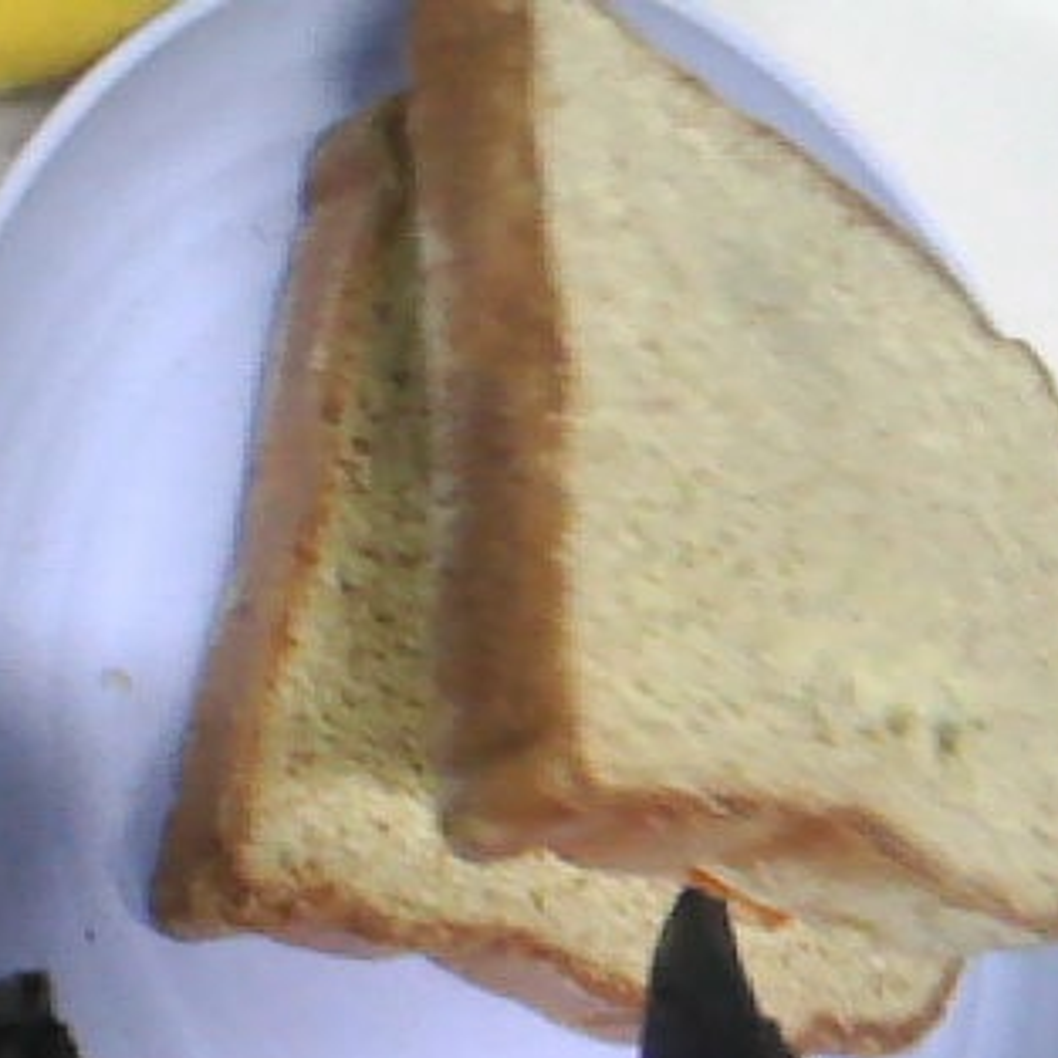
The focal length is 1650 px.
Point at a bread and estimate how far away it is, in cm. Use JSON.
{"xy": [785, 623], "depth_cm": 19.9}
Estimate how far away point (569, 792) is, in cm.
16.8
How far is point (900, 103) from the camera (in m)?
0.338
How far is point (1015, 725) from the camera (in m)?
0.234
